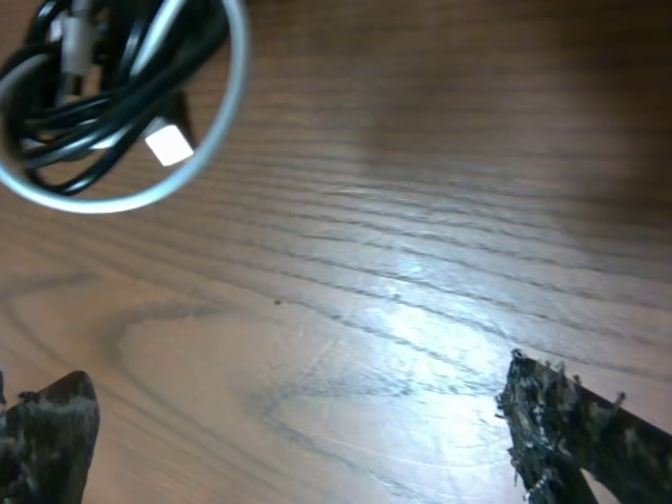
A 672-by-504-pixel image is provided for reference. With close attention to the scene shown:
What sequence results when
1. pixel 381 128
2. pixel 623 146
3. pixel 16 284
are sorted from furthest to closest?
1. pixel 16 284
2. pixel 381 128
3. pixel 623 146

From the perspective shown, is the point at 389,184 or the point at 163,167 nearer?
the point at 389,184

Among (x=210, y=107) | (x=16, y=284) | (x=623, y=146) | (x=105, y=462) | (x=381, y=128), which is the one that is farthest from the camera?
(x=105, y=462)

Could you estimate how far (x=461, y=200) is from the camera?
0.132 metres

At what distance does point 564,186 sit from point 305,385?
114 mm

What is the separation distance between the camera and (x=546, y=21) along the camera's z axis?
11.1 centimetres

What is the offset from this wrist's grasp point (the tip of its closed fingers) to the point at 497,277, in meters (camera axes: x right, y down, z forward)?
(0.056, -0.027, 0.041)

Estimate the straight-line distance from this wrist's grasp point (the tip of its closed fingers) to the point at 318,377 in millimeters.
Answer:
82

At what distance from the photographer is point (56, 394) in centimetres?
8.2

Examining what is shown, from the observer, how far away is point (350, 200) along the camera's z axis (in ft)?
0.480

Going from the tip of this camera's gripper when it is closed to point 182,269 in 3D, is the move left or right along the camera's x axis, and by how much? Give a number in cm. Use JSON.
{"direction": "left", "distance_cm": 5.5}

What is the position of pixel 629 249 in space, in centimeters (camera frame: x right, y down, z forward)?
(7.2, -0.1, 12.0)

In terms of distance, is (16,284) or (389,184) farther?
(16,284)

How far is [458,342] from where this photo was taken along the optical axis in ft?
0.482

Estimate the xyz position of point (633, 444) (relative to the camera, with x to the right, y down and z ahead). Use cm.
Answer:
(4.3, 2.8, 7.2)

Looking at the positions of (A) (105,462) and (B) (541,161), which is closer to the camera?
(B) (541,161)

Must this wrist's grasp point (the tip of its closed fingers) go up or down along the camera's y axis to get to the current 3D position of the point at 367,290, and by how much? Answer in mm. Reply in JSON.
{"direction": "up", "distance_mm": 22}

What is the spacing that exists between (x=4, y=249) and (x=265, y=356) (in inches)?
7.03

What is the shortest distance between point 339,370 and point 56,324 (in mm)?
177

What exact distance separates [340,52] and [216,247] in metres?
0.086

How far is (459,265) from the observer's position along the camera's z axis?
139mm

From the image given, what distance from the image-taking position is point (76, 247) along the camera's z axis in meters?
0.214

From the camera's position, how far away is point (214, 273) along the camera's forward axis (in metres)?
0.180

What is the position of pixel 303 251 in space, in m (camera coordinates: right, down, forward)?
(-0.012, 0.000, 0.160)

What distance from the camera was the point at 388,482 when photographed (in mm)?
177

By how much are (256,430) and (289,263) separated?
8.5 centimetres
